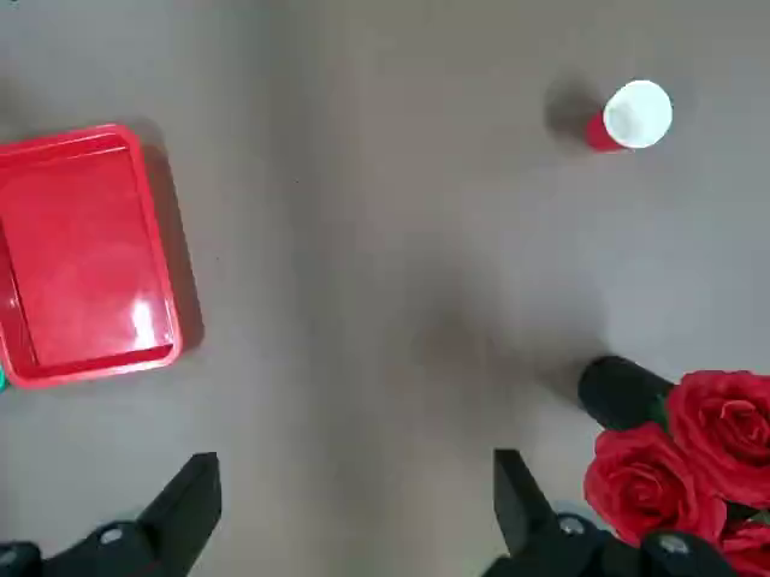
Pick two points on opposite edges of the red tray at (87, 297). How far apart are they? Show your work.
Actual size ≈ 32.7 cm
Opposite edges: (53, 136), (96, 376)
Apparent size = √((96 − 53)² + (376 − 136)²) = 244 px
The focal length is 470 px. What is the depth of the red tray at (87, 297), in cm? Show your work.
Distance from the camera = focal length × actual size / apparent size = 470 × 32.7 / 244 = 63.0 cm
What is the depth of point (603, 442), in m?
0.402
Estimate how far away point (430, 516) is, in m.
0.679
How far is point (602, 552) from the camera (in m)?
0.090
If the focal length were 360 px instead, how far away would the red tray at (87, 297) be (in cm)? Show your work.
Distance from the camera = focal length × actual size / apparent size = 360 × 32.7 / 244 = 48.2 cm
